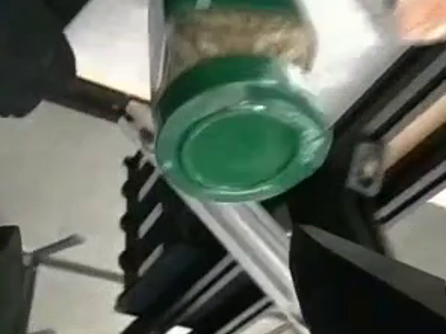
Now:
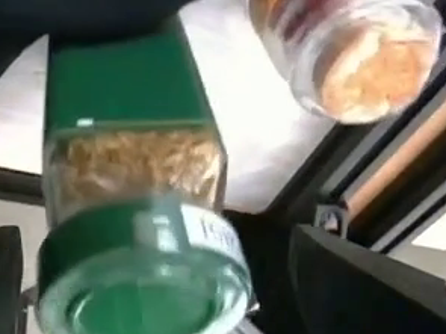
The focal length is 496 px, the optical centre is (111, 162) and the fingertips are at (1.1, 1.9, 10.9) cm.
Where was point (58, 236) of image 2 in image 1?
[181, 83]
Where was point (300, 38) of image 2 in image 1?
out of view
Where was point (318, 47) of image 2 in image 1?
out of view
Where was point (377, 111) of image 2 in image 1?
[439, 30]
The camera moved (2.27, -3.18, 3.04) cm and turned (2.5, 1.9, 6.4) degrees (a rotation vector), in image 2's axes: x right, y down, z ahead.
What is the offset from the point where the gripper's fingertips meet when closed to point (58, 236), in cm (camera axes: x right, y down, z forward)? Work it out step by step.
In image 1: (181, 83)
Lens distortion: small
Without the rotation = (181, 83) rotated by (-2.5, -1.9, -6.4) degrees = (156, 99)
Parallax in y = 99 - 236 = -137 px
Pixels from centre = 99 - 162 = -63 px
Depth = (focal length · move down - pixels from centre · move ahead) / parallax = (496 · (-3.18) - (-63) · 3.04) / (-137) = (-1577.28 - (-191.52)) / (-137) = -1385.76 / (-137) = 10.1 cm
Right of the camera = (x - centre x) · depth / focal length = (58 - 111) · 10.1 / 496 = -1.1 cm
Down from the camera = (y - centre y) · depth / focal length = (236 - 162) · 10.1 / 496 = 1.5 cm
Offset = (right, down, depth) - fingertips = (-1.1, 1.5, 10.1) - (1.1, 1.9, 10.9) = (-2.2, -0.4, -0.8) cm
Between the fingers? maybe
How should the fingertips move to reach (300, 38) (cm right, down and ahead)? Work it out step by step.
In image 1: out of view, so can't triangulate
Estimated depth ≈ 13.0 cm
Right of the camera = (x - centre x) · depth / focal length = (300 - 111) · 13.0 / 496 = 5.0 cm
Down from the camera = (y - centre y) · depth / focal length = (38 - 162) · 13.0 / 496 = -3.2 cm
Offset = (right, down, depth) - fingertips = (5.0, -3.2, 13.0) - (1.1, 1.9, 10.9) = (3.9, -5.1, 2.1) cm
Between the fingers? no
